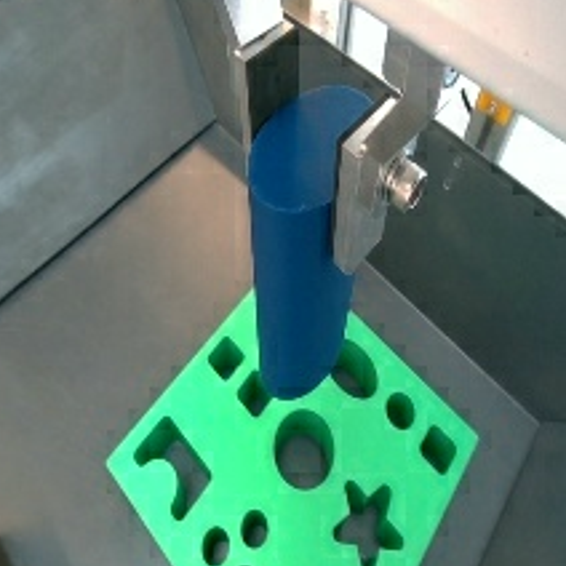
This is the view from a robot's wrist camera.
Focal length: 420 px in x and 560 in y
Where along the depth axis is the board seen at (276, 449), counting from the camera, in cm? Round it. 39 centimeters.
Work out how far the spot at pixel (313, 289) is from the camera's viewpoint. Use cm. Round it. 15 centimeters.
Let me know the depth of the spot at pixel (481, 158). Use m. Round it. 0.37 meters.
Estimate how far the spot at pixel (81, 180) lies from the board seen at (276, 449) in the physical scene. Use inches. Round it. 13 inches.
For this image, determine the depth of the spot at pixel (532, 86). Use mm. 65 millimeters.
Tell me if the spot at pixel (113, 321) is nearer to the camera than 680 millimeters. Yes.
